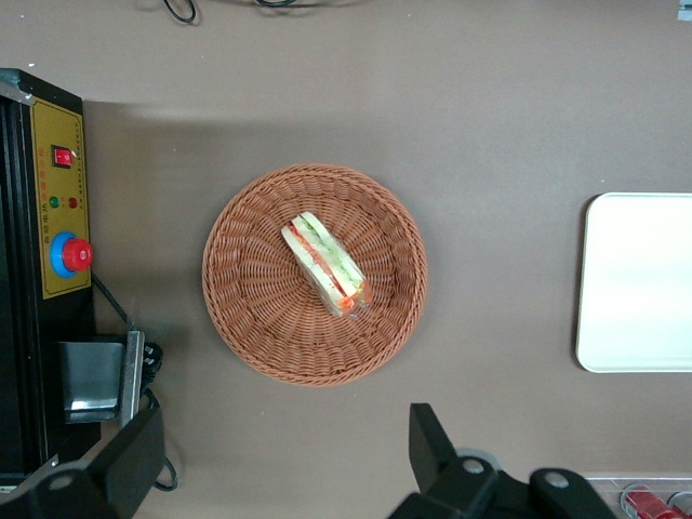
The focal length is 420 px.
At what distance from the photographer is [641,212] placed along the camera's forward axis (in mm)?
598

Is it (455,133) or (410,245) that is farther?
(455,133)

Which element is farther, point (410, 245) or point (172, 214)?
point (172, 214)

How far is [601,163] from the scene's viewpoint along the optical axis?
0.591 meters

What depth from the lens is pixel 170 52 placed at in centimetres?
56.1

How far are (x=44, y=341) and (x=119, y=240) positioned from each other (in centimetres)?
16.2

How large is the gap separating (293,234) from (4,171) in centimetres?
31.7

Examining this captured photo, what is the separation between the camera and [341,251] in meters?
0.502

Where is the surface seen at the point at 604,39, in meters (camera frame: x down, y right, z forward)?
(-0.310, 0.351, 0.572)

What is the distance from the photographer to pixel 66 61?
55.9cm

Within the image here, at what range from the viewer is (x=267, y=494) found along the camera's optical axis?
0.639 meters

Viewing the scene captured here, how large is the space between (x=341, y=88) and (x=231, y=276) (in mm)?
298

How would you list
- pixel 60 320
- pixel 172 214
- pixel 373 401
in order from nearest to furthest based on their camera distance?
pixel 60 320 → pixel 172 214 → pixel 373 401

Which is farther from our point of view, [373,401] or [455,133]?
[373,401]

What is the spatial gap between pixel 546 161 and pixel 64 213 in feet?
2.109

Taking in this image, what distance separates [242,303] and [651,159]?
613mm

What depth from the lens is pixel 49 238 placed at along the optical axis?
0.492m

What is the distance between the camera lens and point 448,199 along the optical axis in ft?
1.944

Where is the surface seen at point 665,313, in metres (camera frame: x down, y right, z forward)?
(0.071, 0.469, 0.618)

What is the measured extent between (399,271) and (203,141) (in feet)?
1.063

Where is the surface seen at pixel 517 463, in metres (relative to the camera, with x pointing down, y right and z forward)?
(0.305, 0.260, 0.642)

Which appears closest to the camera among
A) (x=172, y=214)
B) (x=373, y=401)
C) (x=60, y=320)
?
(x=60, y=320)

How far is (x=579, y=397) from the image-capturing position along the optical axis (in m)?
0.632
